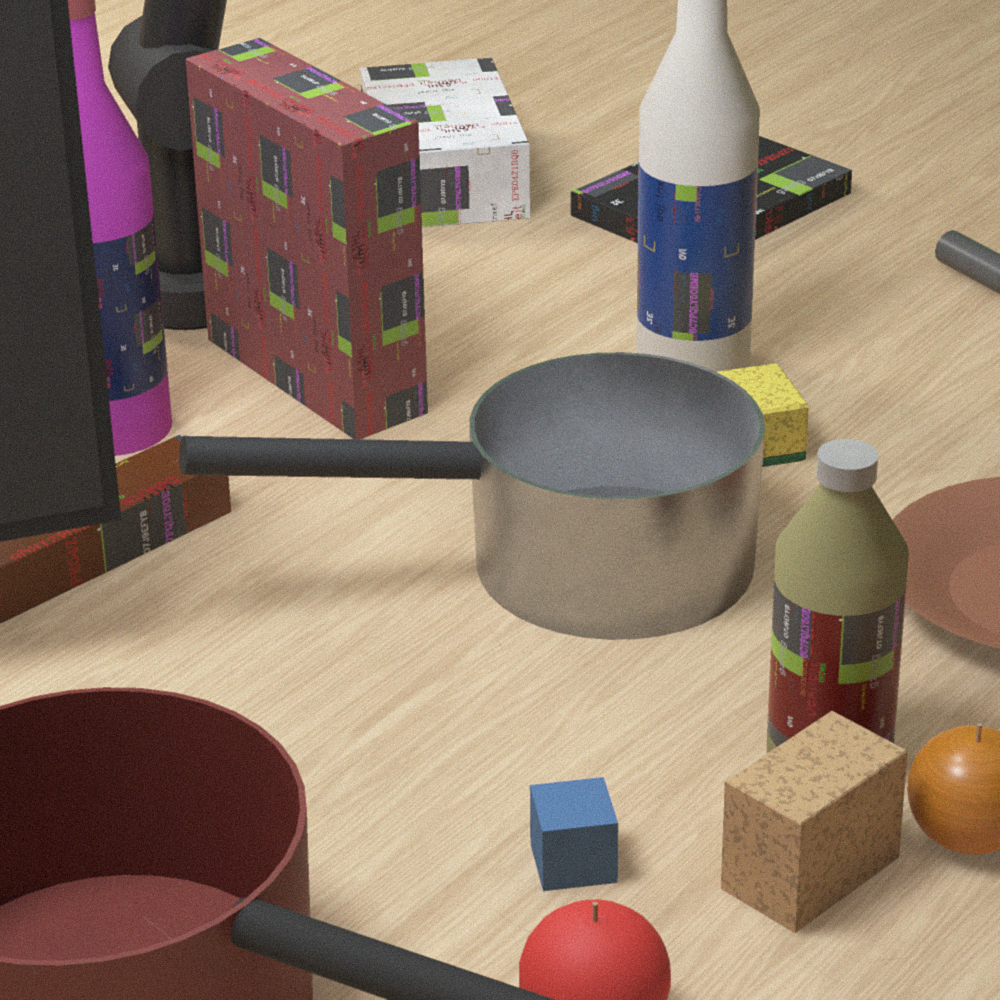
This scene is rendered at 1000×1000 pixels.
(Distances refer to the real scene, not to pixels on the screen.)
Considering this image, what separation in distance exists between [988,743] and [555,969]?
0.27 metres

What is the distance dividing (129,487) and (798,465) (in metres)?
0.42

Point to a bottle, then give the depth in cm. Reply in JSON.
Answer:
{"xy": [838, 603], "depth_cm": 133.9}

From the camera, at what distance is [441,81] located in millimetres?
2062

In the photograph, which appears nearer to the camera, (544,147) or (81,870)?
(81,870)

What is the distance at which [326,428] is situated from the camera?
1.73 m

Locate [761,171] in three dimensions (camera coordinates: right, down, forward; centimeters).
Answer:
(19.6, -24.6, 200.9)

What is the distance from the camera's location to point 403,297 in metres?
1.69

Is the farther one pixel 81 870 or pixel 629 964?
pixel 81 870

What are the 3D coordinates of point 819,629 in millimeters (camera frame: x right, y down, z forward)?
(161, 65, 1350)

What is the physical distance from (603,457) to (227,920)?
57.1cm

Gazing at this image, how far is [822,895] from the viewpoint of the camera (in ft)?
4.29

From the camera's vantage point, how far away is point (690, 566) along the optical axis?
1.50 meters

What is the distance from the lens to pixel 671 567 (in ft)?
4.92

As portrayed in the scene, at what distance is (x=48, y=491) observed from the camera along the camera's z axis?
4.734 ft

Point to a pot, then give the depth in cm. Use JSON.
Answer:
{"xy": [585, 450], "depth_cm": 164.2}

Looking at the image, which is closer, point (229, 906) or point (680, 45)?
point (229, 906)

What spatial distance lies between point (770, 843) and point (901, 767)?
0.08 meters

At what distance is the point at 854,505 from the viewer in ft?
4.37
